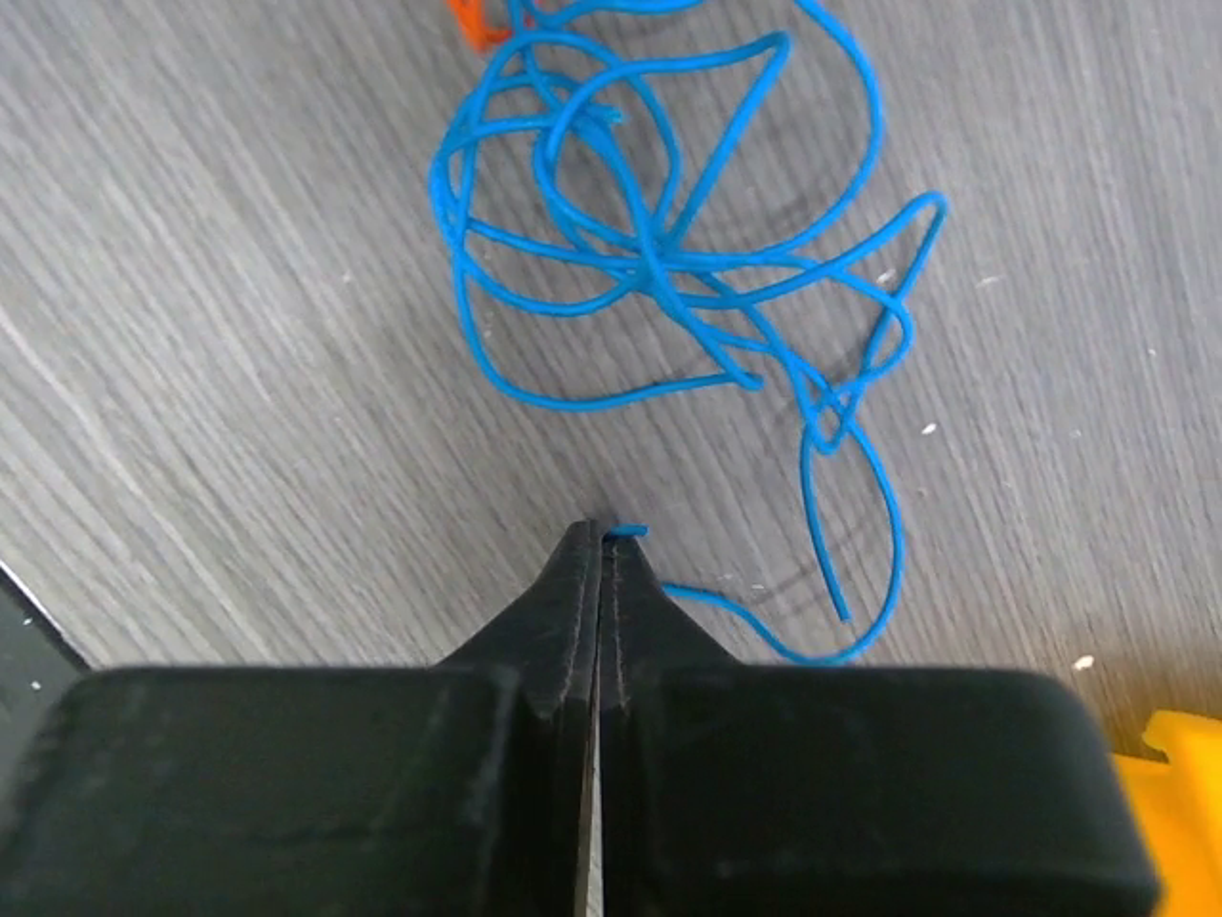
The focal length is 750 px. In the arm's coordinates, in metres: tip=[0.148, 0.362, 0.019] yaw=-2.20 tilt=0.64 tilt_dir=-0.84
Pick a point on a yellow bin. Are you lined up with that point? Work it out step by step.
Yellow bin: at (1177, 791)
Going straight down, the gripper lands at: (596, 539)
Error right in the picture ≈ 0.117 m
Error up in the picture ≈ -0.050 m
Picture right, in the arm's axes = (cos(yaw), sin(yaw)) = (cos(-2.20), sin(-2.20)) = (-0.589, -0.808)
Picture up, in the arm's axes = (-sin(yaw), cos(yaw)) = (0.808, -0.589)
Move = error right × picture right + error up × picture up = 0.117 × (-0.589, -0.808) + (-0.050) × (0.808, -0.589) = (-0.109, -0.065) m
New position = tip + move = (0.148, 0.362) + (-0.109, -0.065) = (0.039, 0.297) m
Distance to move = √((-0.109)² + (-0.065)²) = 0.127 m
Lined up (within 0.02 m)? 0.127 ≥ 0.02, so no
